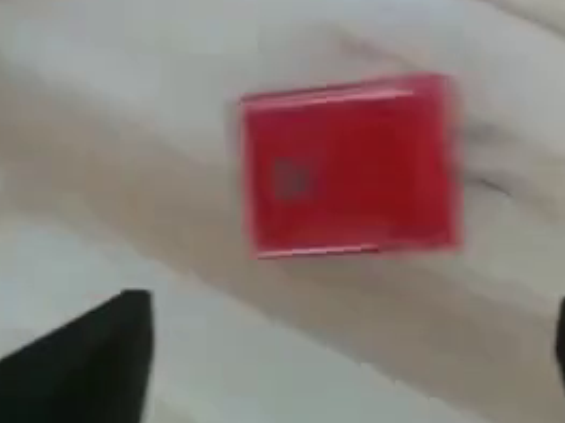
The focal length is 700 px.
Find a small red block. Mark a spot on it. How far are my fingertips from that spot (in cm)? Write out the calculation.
Where the fingertips would meet: at (361, 321), depth ≈ 10.9 cm
Small red block: at (351, 192), depth ≈ 17.5 cm
Ahead = object depth - fingertip depth = 17.5 - 10.9 = 6.6 cm
Right of the fingertips ≈ 0.4 cm
Down from the fingertips ≈ -2.1 cm
Total distance = sqrt(ahead^2 + right^2 + down^2) = sqrt(6.6^2 + 0.4^2 + (-2.1)^2) = 6.9 cm
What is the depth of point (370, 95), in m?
0.171
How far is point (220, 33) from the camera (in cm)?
20.2
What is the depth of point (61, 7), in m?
0.209
